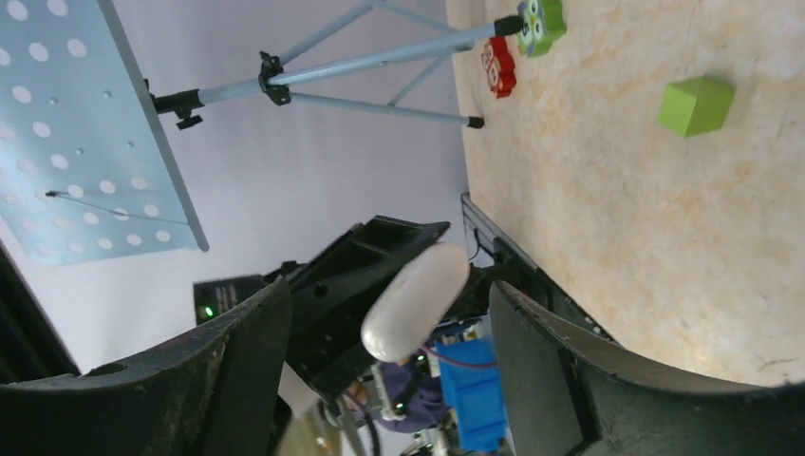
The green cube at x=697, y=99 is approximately 4 cm in width.
